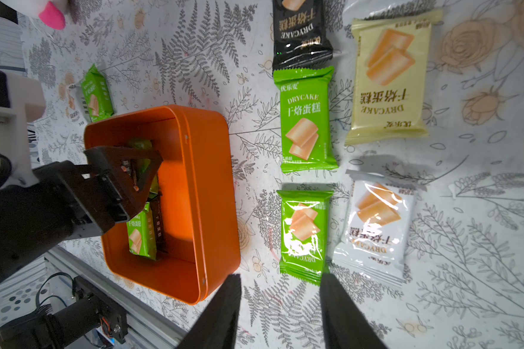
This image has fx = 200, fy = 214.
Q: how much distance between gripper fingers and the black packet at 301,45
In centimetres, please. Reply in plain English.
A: The fingertips are 15.8 centimetres from the black packet at 301,45.
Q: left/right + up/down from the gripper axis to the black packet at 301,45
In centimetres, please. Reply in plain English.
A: In gripper coordinates, pointing the fingers straight at the black packet at 301,45 calls for a shift of 1.6 centimetres right and 10.0 centimetres up.
